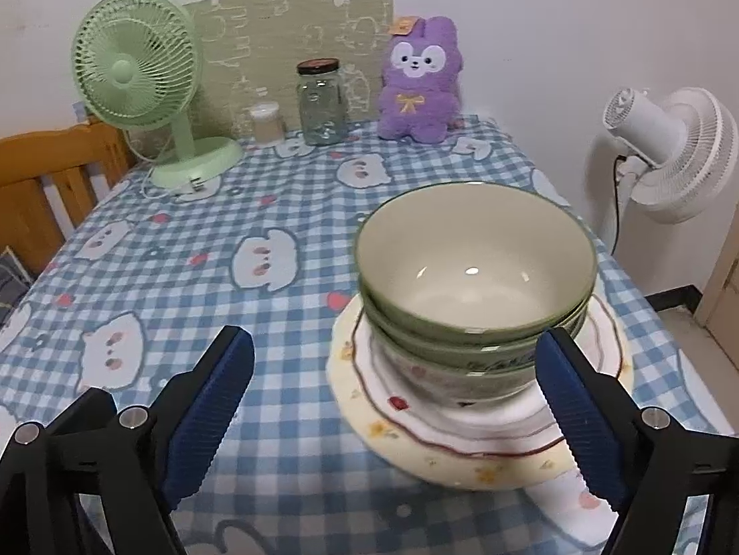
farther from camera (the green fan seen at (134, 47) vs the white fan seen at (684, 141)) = the white fan
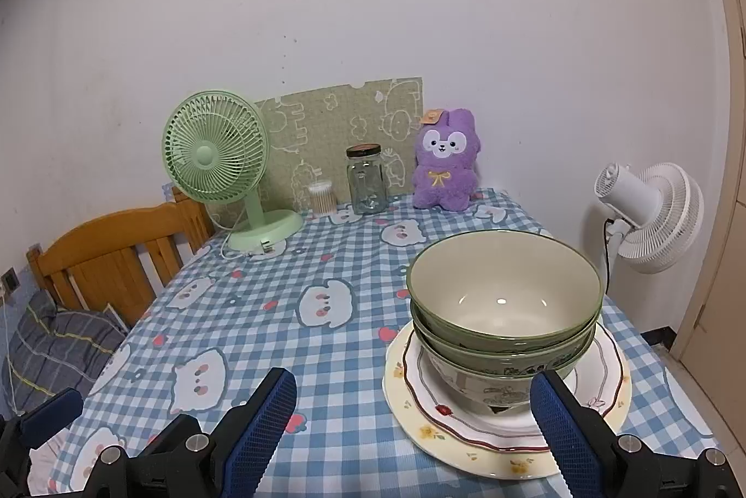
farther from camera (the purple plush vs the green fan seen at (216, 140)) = the purple plush
